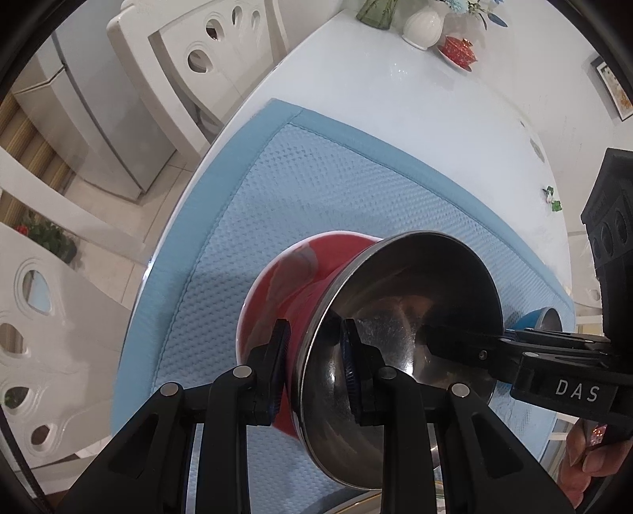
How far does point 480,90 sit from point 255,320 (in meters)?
0.713

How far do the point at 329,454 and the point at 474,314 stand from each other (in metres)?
0.127

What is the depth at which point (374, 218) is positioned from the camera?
0.717 feet

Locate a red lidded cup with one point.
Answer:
[459, 49]

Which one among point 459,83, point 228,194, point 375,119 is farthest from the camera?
point 459,83

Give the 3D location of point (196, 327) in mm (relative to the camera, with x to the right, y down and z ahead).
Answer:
(-91, 49, 169)

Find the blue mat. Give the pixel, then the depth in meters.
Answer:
[300, 189], 0.207 meters

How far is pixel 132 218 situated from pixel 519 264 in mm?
1184

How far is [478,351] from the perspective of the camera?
122 mm

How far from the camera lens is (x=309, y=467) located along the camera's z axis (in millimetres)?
164

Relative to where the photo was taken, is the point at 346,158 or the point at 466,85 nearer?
the point at 346,158

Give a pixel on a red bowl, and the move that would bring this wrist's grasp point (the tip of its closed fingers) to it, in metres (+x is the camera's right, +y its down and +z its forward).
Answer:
(300, 285), offset (-0.007, -0.023, 0.000)

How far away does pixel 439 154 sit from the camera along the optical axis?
0.274 metres

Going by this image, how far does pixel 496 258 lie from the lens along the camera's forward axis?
0.809 feet

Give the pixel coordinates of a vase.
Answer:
[421, 23]

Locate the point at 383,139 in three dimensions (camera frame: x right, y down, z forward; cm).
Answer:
(8.2, -14.7, 25.3)

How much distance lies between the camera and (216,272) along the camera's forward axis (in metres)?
0.180

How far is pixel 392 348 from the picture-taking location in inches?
6.00

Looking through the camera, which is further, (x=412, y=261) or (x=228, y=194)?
(x=228, y=194)

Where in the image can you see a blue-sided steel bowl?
(540, 322)

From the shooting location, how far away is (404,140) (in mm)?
262

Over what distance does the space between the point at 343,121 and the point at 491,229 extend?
0.232m
